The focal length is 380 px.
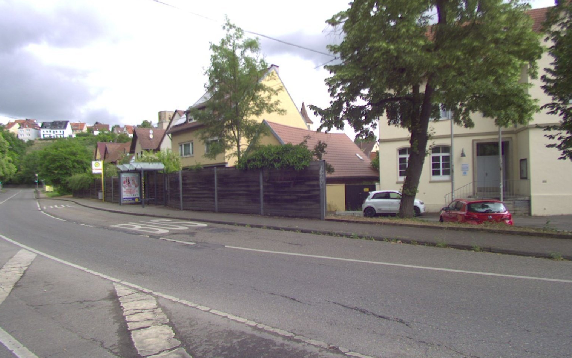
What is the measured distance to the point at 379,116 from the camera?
16.5 m

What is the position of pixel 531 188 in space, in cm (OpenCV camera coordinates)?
(1284, 50, 2084)

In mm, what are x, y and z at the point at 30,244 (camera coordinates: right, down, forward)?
(-7192, 1784, 10074)

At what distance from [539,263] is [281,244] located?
5227 millimetres

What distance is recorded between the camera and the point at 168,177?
2215 centimetres

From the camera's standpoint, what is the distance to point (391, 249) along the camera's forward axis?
28.1 feet

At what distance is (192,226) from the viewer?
13635mm

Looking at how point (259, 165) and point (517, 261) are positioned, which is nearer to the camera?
point (517, 261)

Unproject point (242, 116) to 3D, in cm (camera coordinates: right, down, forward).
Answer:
(-191, -265, 1643)

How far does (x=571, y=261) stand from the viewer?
710cm

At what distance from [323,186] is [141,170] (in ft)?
42.5

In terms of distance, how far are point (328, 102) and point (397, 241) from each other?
26.5 feet

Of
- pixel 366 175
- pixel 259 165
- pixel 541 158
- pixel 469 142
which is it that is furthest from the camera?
pixel 366 175

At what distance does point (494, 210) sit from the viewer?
1388 cm

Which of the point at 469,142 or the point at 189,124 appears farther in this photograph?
the point at 189,124

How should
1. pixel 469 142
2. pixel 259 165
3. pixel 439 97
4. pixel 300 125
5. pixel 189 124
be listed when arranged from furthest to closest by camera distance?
pixel 300 125, pixel 189 124, pixel 469 142, pixel 259 165, pixel 439 97

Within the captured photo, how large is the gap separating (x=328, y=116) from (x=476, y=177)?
12965mm

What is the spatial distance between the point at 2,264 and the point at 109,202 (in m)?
24.4

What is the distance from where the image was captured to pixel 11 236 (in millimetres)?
11468

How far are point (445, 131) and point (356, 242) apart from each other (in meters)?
17.3

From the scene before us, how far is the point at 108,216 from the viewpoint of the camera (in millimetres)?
19317

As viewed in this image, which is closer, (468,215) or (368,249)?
(368,249)

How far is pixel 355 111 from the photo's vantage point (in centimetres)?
1539
